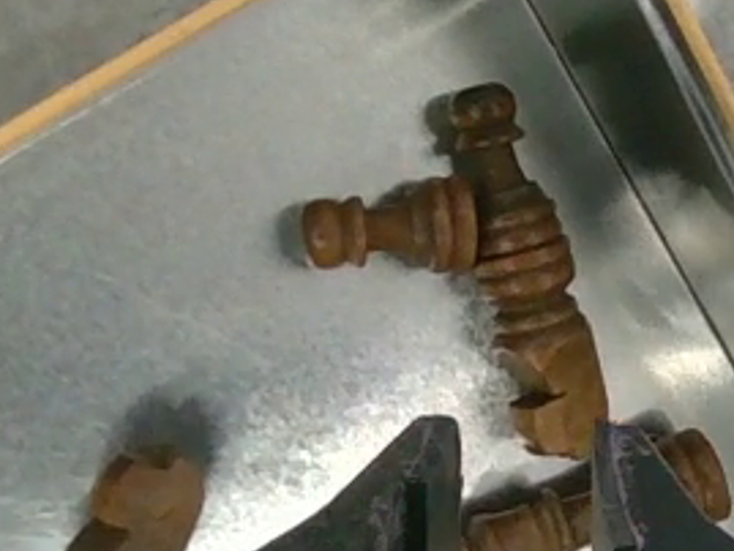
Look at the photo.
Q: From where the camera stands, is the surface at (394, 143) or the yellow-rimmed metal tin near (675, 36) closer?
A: yellow-rimmed metal tin near (675, 36)
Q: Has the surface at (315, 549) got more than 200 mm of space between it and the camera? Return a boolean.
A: false
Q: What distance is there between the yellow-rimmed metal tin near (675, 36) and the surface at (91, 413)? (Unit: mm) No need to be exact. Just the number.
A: 109
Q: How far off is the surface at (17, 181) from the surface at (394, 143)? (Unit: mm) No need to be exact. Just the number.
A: 60
